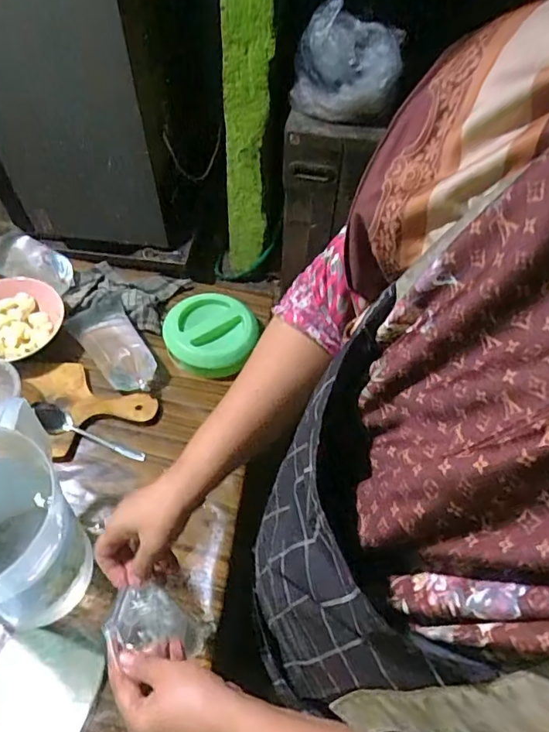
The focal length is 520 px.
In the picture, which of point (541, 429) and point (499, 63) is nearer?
point (541, 429)

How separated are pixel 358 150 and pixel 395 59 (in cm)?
18.4

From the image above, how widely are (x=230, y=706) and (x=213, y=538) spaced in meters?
0.32

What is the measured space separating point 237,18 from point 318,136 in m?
0.28

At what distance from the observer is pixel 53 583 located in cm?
53.4

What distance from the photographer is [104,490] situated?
72.4cm

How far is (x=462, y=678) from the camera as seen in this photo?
0.22 meters

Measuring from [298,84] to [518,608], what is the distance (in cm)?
114.3

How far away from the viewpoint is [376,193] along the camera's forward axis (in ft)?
0.92

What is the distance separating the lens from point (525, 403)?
0.20m

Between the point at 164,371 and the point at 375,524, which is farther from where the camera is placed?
the point at 164,371

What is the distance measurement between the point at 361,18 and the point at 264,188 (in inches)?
17.97

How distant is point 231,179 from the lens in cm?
137.1

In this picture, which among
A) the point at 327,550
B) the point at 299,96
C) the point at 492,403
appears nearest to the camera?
the point at 492,403

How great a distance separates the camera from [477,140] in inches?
9.40

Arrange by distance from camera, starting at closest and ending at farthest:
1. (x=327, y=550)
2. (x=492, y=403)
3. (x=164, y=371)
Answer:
(x=492, y=403)
(x=327, y=550)
(x=164, y=371)

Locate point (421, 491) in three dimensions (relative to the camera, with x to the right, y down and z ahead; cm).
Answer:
(6.1, 5.2, 21.9)

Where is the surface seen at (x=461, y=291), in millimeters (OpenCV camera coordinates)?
(81, -32, 229)

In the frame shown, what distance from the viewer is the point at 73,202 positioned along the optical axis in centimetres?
146.7

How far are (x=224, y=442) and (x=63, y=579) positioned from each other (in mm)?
243

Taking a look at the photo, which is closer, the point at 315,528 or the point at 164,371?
the point at 315,528

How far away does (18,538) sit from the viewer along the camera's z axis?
0.57m

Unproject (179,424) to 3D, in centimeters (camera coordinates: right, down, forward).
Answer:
(-14.3, 8.7, 77.8)
